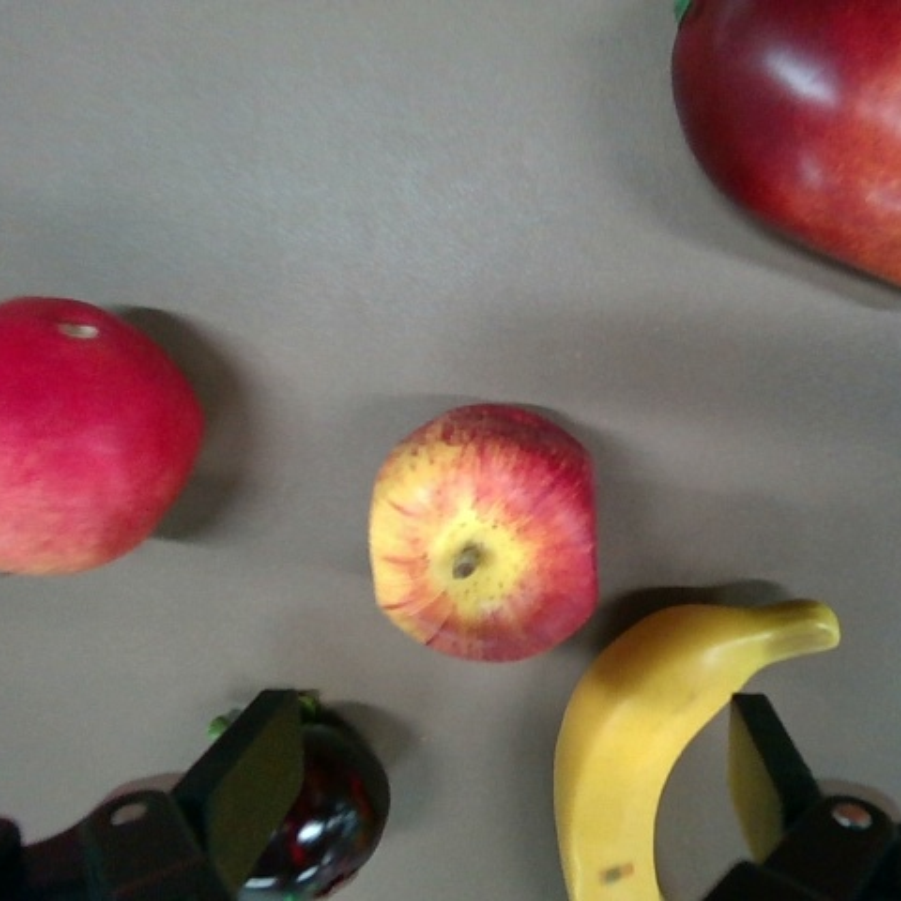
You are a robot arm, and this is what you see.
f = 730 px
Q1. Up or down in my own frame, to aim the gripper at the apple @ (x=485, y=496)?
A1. Up

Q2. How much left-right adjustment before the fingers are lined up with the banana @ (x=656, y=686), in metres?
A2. Right by 0.040 m

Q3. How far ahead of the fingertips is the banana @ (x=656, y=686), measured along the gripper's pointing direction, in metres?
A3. 0.062 m

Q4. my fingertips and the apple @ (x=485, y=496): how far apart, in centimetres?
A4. 5.7 cm

